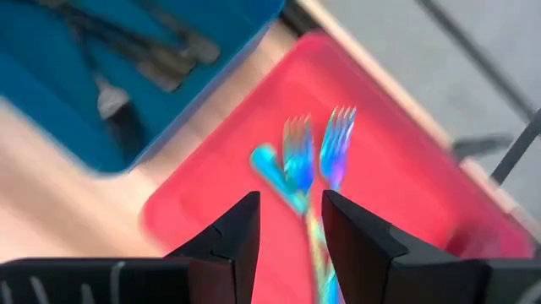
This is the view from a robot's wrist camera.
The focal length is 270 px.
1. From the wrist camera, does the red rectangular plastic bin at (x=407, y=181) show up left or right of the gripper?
right
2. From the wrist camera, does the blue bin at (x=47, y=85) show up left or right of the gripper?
left
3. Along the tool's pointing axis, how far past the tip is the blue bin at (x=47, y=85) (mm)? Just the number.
133
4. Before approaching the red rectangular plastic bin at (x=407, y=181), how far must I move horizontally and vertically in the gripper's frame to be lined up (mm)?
right: 128, then down: 66
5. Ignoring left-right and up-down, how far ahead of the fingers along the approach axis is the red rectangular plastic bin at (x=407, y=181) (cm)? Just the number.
14.9
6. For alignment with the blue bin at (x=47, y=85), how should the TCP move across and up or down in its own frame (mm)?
left: 193, then up: 30
